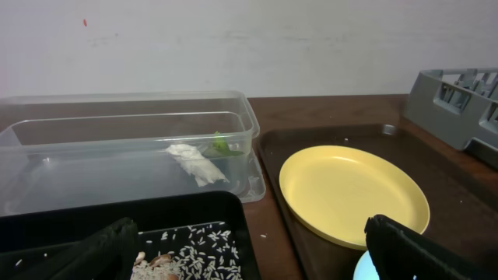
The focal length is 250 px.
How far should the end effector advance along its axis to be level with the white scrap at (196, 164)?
Around 17.6cm forward.

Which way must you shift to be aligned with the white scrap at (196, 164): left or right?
Left for the white scrap at (196, 164).

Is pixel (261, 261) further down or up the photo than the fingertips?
Pixel (261, 261) is further down in the photo.

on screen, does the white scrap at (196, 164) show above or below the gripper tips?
The white scrap at (196, 164) appears above the gripper tips in the photo.

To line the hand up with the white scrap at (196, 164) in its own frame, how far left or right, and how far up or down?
Go 6.2cm left and 7.9cm down.

